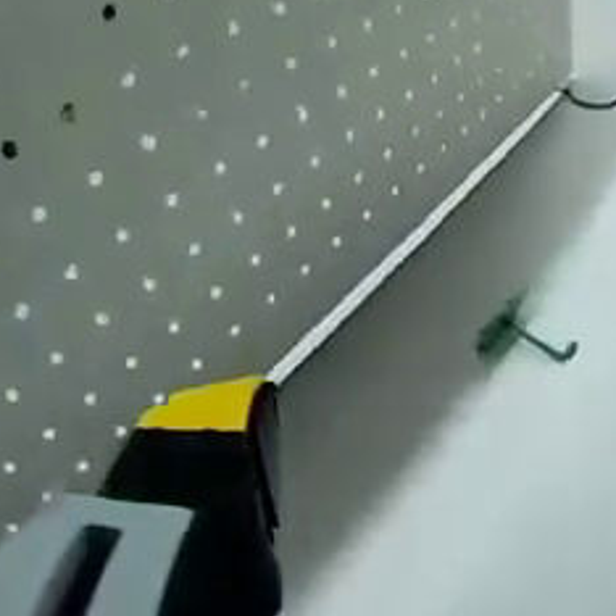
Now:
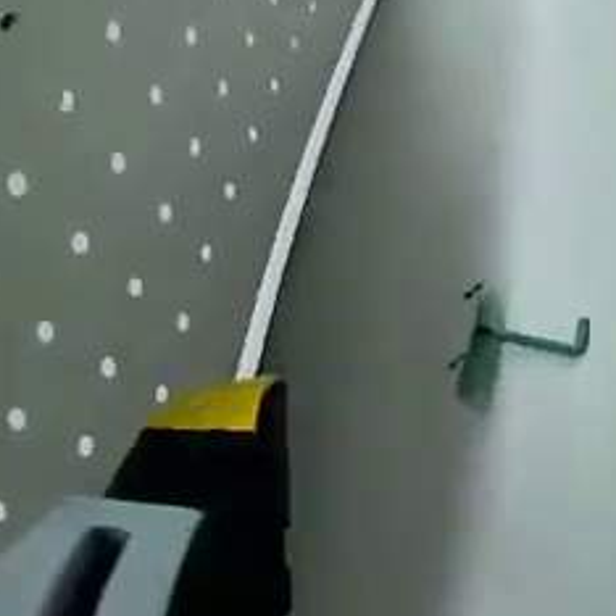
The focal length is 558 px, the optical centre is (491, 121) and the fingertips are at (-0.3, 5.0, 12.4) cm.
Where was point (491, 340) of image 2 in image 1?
[513, 330]
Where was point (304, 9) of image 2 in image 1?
[433, 114]
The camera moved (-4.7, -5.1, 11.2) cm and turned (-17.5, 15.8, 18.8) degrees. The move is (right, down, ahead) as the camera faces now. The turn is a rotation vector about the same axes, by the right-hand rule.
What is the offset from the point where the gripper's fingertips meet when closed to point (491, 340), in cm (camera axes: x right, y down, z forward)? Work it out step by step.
Same point in image 1: (513, 330)
Lens distortion: small
Without the rotation = (513, 330) rotated by (17.5, -15.8, -18.8) degrees = (398, 162)
Shift in y = 162 - 340 = -178 px
Pixels from centre = 162 - 121 = 41 px
Depth = (focal length × move down - pixels from centre × move ahead) / shift = (558 × (-5.1) - 41 × 11.2) / (-178) = (-2845.8 - 459.2) / (-178) = -3305 / (-178) = 18.6 cm
Right of the camera ≈ 0.0 cm
Down from the camera ≈ 7.7 cm
From the fingertips = (right, down, depth) - fingertips = (0.0, 7.7, 18.6) - (-0.3, 5.0, 12.4) = (0.3, 2.7, 6.2) cm
Between the fingers? no
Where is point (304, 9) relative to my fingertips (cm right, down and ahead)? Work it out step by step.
Same point in image 1: (433, 114)
Lens distortion: too large to triangulate
Depth by eye ≈ 24.2 cm
Right of the camera ≈ -8.6 cm
Down from the camera ≈ -5.1 cm
From the fingertips = (right, down, depth) - fingertips = (-8.6, -5.1, 24.2) - (-0.3, 5.0, 12.4) = (-8.3, -10.1, 11.8) cm
Between the fingers? no
